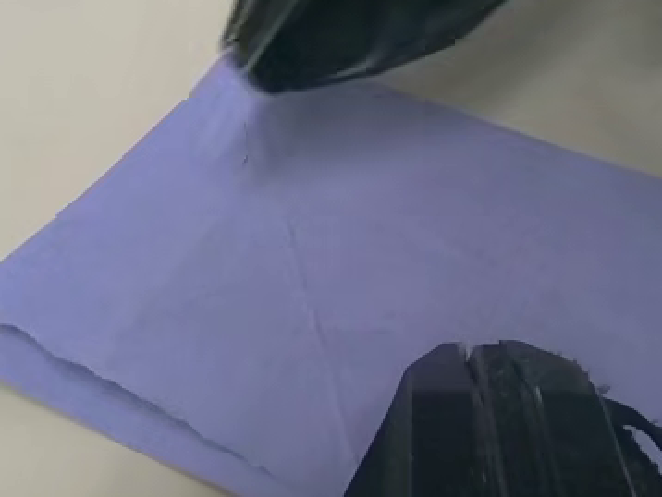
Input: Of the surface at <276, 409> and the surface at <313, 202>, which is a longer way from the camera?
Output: the surface at <313, 202>
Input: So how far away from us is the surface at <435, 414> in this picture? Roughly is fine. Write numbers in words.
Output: seven centimetres
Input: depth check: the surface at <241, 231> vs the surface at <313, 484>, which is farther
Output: the surface at <241, 231>
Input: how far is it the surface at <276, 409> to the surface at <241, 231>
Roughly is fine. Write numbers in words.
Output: three centimetres
